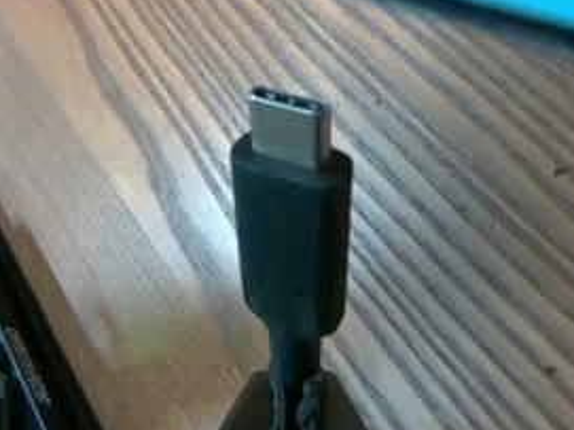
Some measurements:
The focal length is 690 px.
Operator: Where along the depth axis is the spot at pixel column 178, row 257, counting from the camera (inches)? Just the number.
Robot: 11
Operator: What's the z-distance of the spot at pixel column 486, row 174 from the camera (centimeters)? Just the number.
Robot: 20
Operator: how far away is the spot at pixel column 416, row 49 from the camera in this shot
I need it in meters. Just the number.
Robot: 0.21
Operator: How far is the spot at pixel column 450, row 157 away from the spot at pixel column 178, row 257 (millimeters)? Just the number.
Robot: 126
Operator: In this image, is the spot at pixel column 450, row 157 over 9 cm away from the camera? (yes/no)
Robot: Yes.
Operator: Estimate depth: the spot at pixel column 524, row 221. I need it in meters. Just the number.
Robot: 0.19
